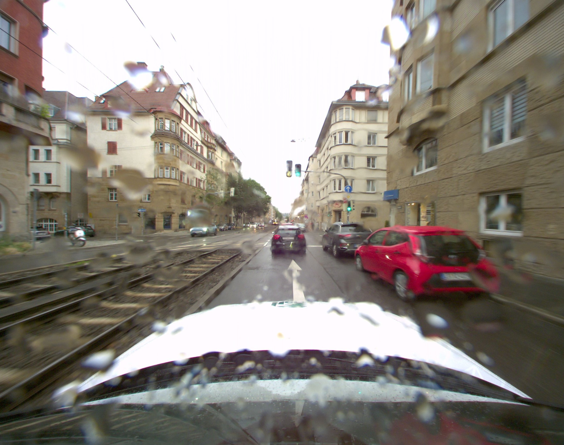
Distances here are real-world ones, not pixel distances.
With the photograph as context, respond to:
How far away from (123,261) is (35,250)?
20.0 feet

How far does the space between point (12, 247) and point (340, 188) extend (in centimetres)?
3278

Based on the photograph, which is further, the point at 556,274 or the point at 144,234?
the point at 144,234

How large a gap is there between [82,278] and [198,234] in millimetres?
17218

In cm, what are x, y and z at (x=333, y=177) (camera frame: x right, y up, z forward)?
(671, 599, 2951)

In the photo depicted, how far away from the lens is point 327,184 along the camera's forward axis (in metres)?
35.2

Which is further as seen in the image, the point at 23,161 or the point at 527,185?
the point at 23,161

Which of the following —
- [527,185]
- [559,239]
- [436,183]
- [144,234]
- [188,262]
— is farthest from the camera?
[144,234]

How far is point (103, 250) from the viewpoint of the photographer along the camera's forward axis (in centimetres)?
1112

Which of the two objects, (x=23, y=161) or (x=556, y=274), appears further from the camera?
(x=23, y=161)

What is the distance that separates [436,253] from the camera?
3.92 m

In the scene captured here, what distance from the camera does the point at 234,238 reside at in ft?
64.5

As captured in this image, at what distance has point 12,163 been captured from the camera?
12.5 meters

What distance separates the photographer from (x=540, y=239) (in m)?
5.59

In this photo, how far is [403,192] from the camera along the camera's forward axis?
40.1 ft

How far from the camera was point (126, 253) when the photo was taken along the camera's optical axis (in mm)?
9994

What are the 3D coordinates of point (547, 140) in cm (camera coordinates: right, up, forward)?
(679, 207, 548)

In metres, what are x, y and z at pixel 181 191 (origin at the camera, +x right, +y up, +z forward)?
(-16.11, 4.53, 32.48)

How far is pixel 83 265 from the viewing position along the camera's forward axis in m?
7.20

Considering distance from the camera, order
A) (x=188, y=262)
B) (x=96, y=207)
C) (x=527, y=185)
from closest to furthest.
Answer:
1. (x=527, y=185)
2. (x=188, y=262)
3. (x=96, y=207)

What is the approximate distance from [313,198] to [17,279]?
160 feet

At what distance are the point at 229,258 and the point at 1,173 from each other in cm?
1468

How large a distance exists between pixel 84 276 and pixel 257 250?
676 centimetres
